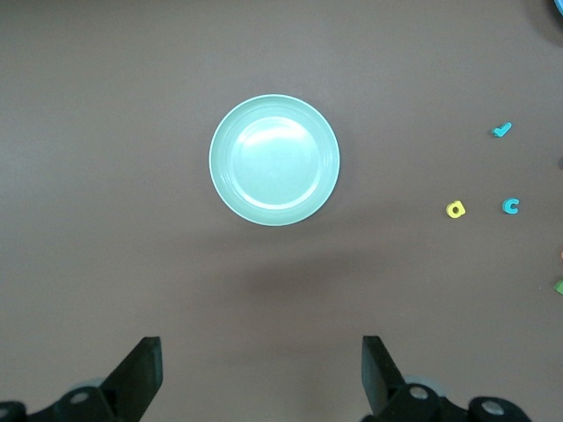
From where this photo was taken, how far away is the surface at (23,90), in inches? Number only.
21

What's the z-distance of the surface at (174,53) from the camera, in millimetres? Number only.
512

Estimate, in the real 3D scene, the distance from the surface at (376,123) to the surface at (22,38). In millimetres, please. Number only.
554

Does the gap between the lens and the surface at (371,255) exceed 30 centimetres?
Yes.

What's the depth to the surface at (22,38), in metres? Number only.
0.51

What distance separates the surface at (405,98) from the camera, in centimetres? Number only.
52

